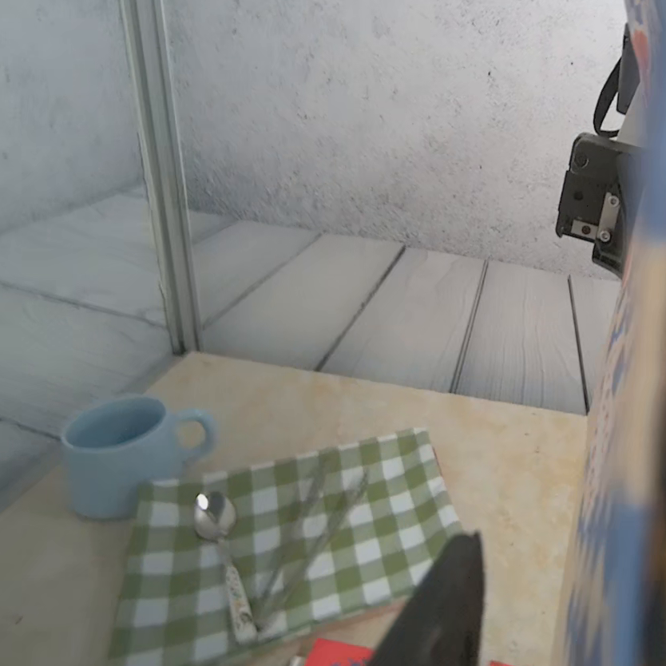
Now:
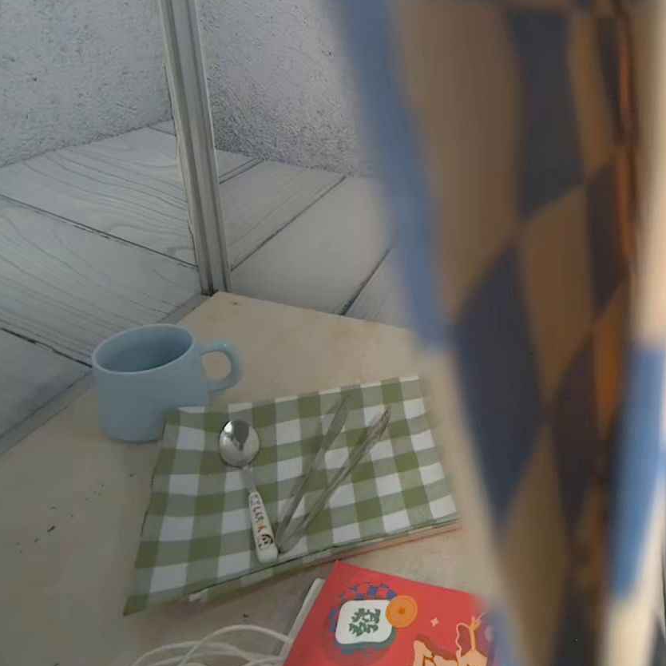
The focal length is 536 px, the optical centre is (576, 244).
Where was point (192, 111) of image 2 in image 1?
[164, 174]
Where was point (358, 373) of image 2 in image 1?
[335, 433]
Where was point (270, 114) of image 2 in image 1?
[244, 175]
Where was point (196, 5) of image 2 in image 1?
[170, 71]
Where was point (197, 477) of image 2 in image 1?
[171, 555]
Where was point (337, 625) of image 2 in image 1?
out of view
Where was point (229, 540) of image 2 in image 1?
[205, 620]
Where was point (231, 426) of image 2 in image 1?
[205, 498]
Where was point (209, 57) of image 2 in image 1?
[183, 121]
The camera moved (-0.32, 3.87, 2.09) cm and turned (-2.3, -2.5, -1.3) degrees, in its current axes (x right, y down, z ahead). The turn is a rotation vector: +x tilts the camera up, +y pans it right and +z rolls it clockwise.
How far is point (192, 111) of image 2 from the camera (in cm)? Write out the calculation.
In image 1: (164, 174)
Lens distortion: small, but non-square pixels can throw off triangulation
Depth: about 72.9 cm
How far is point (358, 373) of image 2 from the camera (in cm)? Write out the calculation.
In image 1: (335, 433)
Lens distortion: small, but non-square pixels can throw off triangulation
Depth: about 72.7 cm
